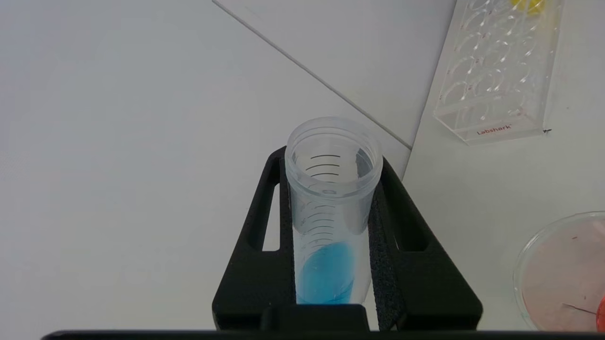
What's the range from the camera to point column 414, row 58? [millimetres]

approx. 494 millimetres

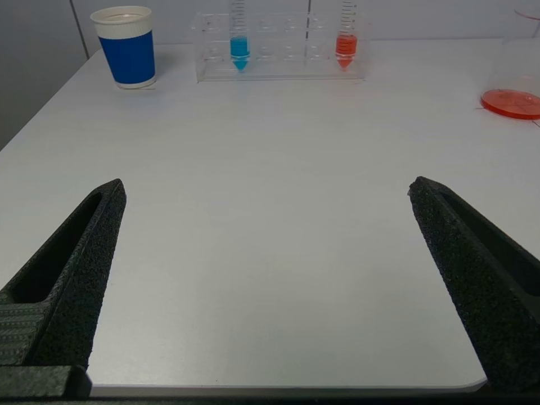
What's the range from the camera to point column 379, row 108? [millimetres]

approx. 459 millimetres

